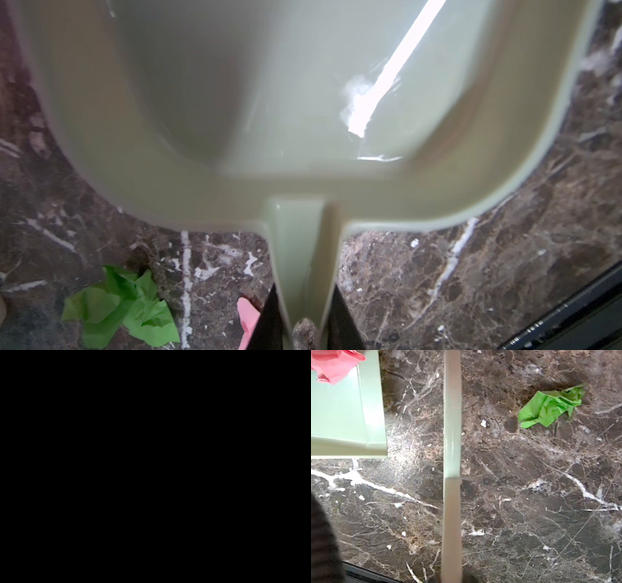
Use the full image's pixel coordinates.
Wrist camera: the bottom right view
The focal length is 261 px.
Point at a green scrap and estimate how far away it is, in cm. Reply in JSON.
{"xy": [552, 407], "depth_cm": 25.8}
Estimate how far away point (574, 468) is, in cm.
30.0
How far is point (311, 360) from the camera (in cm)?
19.7
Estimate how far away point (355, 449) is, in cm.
24.7
